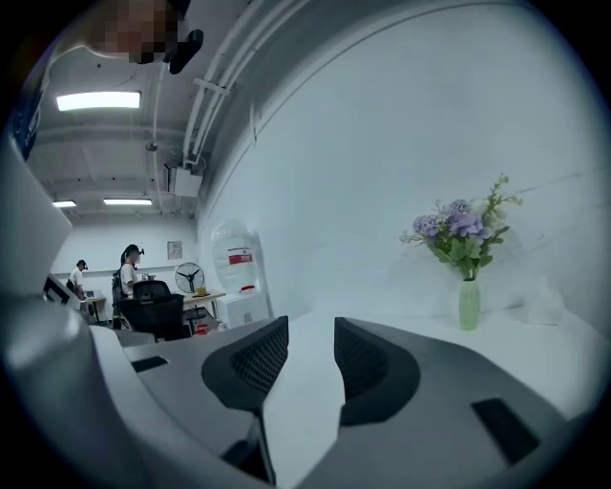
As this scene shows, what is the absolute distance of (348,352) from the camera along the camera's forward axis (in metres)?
0.082

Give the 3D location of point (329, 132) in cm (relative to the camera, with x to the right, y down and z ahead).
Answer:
(10.4, -55.1, 58.7)

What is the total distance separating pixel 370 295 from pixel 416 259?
8.16 inches

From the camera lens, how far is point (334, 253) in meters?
0.602

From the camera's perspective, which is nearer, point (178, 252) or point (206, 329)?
point (206, 329)

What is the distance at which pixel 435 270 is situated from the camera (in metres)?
0.350

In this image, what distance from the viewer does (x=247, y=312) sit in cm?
85.7

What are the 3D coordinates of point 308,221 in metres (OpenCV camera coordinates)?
(0.003, -0.124, 0.697)

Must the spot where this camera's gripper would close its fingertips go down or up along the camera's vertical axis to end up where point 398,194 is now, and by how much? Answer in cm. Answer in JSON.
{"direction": "up", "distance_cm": 22.6}

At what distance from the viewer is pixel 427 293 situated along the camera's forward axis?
1.196ft

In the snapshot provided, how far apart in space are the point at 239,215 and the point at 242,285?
0.736 meters

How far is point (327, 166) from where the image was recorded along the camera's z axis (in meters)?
0.607

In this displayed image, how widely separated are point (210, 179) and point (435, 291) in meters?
3.700

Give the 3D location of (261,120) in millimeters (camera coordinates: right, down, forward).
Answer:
(-447, -1194, 1081)

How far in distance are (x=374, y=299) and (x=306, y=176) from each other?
0.645 m

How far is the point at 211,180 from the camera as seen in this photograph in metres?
2.491

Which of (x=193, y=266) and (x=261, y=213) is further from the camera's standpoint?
(x=193, y=266)

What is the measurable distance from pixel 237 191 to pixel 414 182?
5.018ft

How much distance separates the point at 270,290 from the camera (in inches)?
37.94

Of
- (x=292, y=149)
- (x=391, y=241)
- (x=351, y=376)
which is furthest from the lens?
(x=292, y=149)

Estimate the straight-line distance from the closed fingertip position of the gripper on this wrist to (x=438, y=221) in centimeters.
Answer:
32.4

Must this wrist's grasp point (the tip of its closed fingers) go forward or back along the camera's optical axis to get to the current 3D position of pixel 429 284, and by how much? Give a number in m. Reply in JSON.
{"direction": "forward", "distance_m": 0.256}

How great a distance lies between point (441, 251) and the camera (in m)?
0.265

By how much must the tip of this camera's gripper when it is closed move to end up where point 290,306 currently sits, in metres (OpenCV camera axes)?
(-0.097, 0.300, 0.709)

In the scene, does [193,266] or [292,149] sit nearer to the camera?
[292,149]

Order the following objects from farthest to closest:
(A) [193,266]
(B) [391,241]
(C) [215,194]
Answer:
1. (A) [193,266]
2. (C) [215,194]
3. (B) [391,241]

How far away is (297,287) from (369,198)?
1.852 ft
